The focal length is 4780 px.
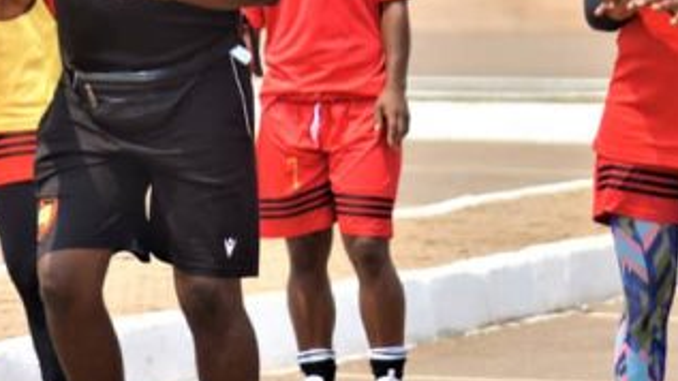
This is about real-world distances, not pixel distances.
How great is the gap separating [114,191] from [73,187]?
0.11 m

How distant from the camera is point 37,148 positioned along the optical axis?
1180 centimetres

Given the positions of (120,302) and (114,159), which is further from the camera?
(120,302)

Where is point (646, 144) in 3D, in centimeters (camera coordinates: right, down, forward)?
(78, -12, 1212)

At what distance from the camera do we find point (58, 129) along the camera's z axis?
460 inches

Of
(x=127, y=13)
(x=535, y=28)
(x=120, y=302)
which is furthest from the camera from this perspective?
(x=535, y=28)

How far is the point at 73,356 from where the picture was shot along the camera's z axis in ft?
37.8

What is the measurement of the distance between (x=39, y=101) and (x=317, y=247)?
1878 mm

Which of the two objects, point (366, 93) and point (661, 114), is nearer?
point (661, 114)

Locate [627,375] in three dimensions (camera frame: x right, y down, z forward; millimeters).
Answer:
(734, 470, 12200)

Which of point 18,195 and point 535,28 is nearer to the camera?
point 18,195

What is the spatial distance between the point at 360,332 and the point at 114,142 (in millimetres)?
6108

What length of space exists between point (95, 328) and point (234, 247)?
16.2 inches

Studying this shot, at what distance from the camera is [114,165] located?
1151cm

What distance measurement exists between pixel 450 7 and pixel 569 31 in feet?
13.3

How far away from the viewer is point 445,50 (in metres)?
39.2

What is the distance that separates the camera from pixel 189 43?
11.4m

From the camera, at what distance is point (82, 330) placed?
11468 millimetres

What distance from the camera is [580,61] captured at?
37592 millimetres

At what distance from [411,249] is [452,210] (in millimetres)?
2040

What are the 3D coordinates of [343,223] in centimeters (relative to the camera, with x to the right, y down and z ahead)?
(1, 10, 1502)

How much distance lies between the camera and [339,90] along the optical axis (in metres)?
15.1

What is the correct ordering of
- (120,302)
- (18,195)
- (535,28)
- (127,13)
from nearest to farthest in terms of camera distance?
(127,13) < (18,195) < (120,302) < (535,28)
